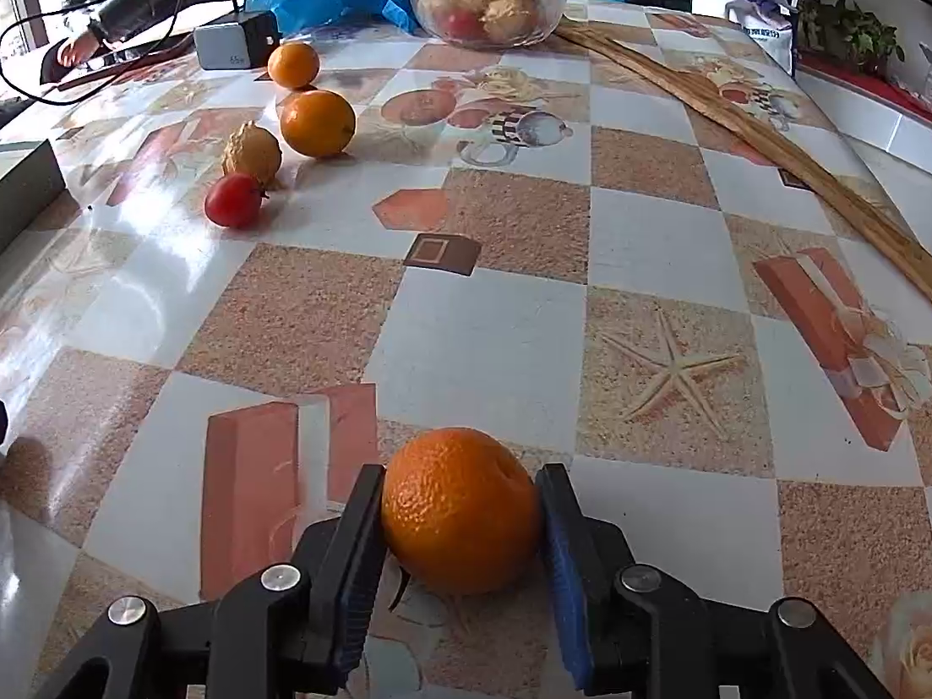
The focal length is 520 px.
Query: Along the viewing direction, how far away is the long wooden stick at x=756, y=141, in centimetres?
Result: 24.3
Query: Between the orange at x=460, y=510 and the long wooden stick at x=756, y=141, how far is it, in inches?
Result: 10.4
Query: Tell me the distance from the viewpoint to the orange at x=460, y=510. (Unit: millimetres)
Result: 93
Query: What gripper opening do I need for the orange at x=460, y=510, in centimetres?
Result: 3.1
